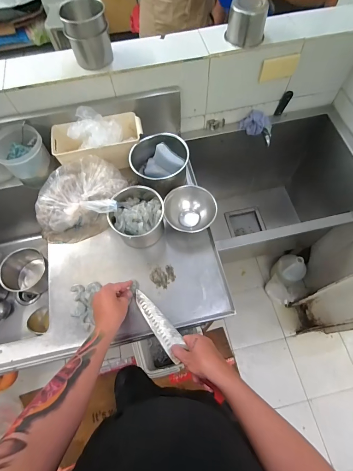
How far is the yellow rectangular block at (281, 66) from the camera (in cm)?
83.7
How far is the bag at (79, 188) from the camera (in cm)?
79.4
